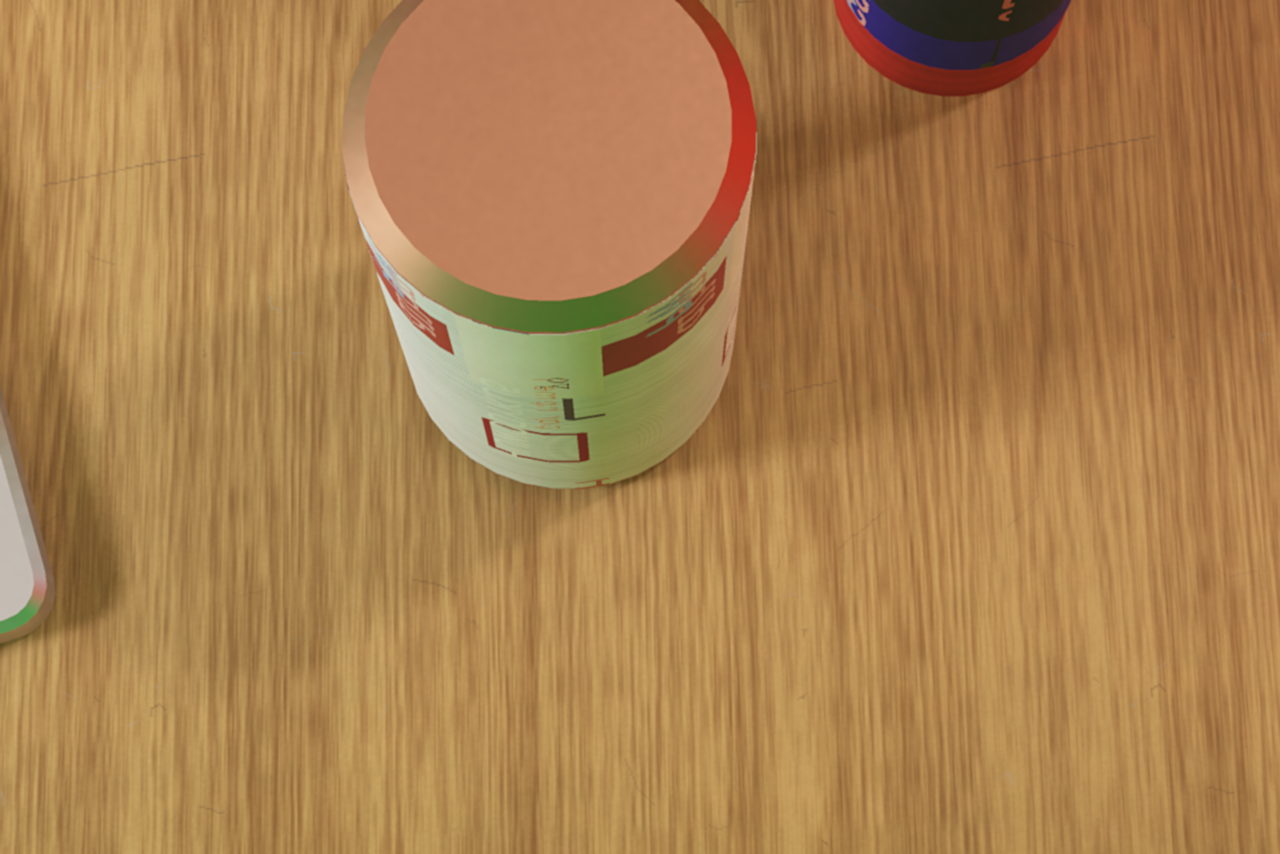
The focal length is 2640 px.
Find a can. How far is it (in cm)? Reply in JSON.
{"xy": [556, 222], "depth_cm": 41.3}
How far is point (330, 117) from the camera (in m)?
0.547
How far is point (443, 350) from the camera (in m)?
0.444
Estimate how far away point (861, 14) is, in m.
0.531
